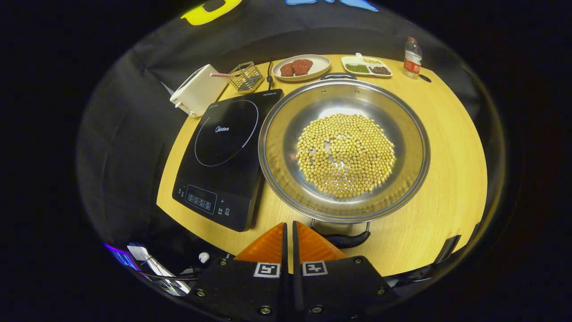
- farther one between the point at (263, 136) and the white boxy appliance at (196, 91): white boxy appliance at (196, 91)
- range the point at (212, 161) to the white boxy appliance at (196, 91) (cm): 33
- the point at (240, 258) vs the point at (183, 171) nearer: point at (240, 258)
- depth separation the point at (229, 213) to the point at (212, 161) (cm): 6
